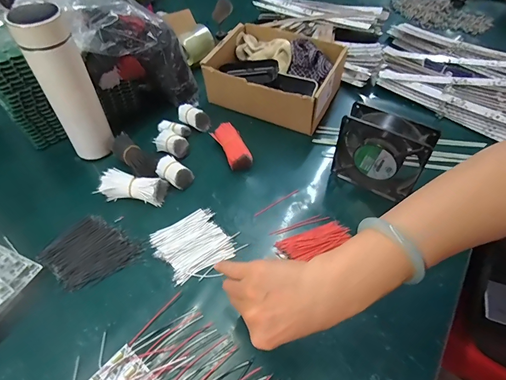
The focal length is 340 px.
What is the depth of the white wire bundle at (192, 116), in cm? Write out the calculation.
Edge pixels: (178, 108), (210, 126)
Real size ≈ 6.6 cm
Size in pixels = sqrt((210 - 178)^2 + (126 - 108)^2) = 37 px
Distance = focal length * real size / size in pixels = 340 * 6.6 / 37 = 60.6 cm
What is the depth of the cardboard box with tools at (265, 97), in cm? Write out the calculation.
Edge pixels: (209, 53), (336, 94)
Real size ≈ 24.9 cm
Size in pixels = sqrt((336 - 209)^2 + (94 - 53)^2) = 133 px
Distance = focal length * real size / size in pixels = 340 * 24.9 / 133 = 63.7 cm
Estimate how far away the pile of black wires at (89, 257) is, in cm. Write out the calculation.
Edge pixels: (56, 277), (121, 230)
Real size ≈ 10.8 cm
Size in pixels = sqrt((121 - 56)^2 + (277 - 230)^2) = 80 px
Distance = focal length * real size / size in pixels = 340 * 10.8 / 80 = 45.9 cm
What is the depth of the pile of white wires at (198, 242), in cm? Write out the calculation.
Edge pixels: (155, 257), (217, 224)
Real size ≈ 9.5 cm
Size in pixels = sqrt((217 - 155)^2 + (257 - 224)^2) = 70 px
Distance = focal length * real size / size in pixels = 340 * 9.5 / 70 = 46.1 cm
